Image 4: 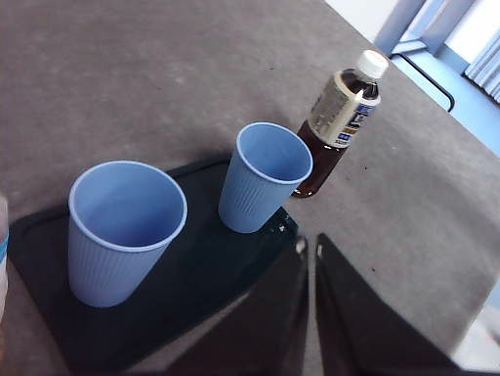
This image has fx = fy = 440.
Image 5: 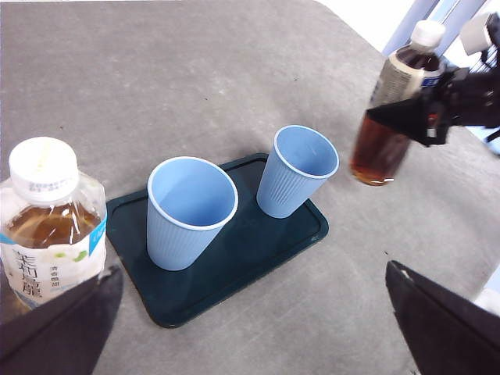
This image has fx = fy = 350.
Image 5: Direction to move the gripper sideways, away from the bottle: right.
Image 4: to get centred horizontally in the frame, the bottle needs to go left.
